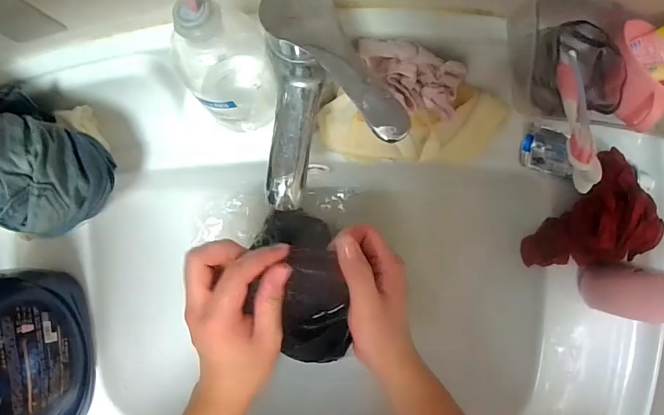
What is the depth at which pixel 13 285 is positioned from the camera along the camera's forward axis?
31.8 centimetres

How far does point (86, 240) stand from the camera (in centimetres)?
42.6

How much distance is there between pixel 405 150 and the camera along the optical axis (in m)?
0.394

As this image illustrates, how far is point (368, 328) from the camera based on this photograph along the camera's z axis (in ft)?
1.145

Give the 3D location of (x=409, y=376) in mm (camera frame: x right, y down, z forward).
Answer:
(72, 146, 361)

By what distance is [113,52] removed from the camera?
0.370 m

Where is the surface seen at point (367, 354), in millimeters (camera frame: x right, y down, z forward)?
(33, 125, 361)

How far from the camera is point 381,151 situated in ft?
1.276

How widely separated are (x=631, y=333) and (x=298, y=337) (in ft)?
1.246

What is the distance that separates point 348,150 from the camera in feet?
1.270

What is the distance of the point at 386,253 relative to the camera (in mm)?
372

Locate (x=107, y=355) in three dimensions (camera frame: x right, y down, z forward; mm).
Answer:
(-252, 163, 426)

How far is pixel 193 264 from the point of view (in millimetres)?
327

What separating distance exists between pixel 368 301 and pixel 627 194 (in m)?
0.274
